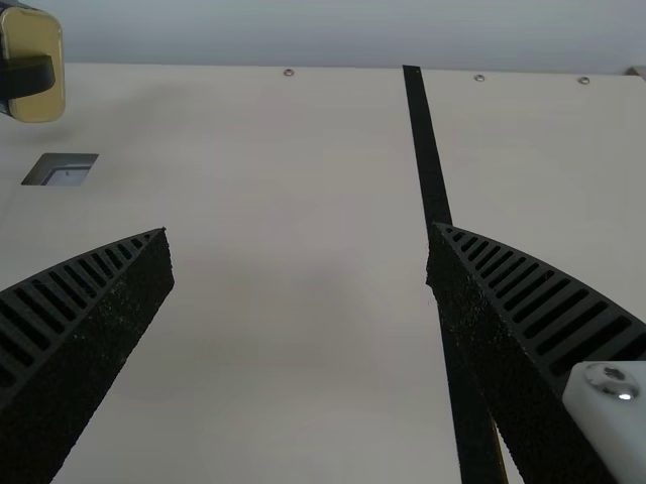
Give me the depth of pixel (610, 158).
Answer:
43.5 centimetres from the camera.
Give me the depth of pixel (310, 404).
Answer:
27.1 centimetres from the camera.
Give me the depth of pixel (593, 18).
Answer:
53.2 centimetres from the camera.
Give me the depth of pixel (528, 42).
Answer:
55.6 centimetres from the camera.
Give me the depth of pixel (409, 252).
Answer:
35.3 centimetres from the camera.
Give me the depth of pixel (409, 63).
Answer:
58.3 centimetres from the camera.
